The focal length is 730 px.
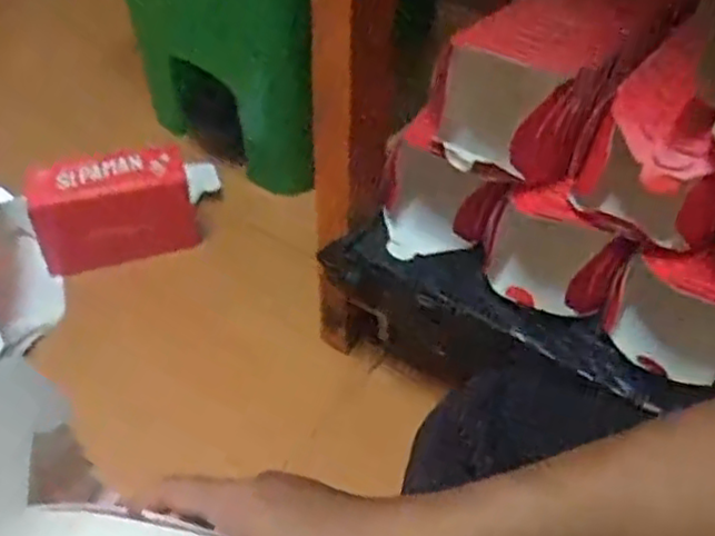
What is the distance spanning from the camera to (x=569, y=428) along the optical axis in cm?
59.0

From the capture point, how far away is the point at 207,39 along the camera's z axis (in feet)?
3.00

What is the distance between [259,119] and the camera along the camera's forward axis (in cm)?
95.2

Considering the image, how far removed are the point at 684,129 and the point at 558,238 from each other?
0.374 ft

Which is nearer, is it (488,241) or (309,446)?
(488,241)

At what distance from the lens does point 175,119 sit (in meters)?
1.06

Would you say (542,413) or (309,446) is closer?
(542,413)

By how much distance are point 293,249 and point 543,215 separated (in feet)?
1.39

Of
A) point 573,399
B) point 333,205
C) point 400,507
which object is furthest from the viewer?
point 333,205

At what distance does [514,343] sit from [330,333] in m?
0.24

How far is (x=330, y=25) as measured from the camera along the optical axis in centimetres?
55.9

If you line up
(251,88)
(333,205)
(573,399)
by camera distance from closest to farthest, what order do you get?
(573,399), (333,205), (251,88)

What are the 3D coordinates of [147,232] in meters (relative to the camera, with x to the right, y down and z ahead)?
(-0.240, -0.040, 0.838)

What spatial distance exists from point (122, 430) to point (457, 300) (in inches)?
14.78

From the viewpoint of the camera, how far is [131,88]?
4.352 feet

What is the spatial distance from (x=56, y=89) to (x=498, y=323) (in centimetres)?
106.2

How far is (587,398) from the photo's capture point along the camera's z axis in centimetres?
58.0

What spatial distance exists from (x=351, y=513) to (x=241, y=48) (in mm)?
683

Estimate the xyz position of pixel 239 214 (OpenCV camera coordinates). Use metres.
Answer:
(-0.157, -0.072, 0.980)

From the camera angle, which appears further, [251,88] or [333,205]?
[251,88]

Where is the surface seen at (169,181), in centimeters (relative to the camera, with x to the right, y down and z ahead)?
(-21.1, -9.7, 82.5)

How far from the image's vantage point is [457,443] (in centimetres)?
62.2

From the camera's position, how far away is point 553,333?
1.959 feet
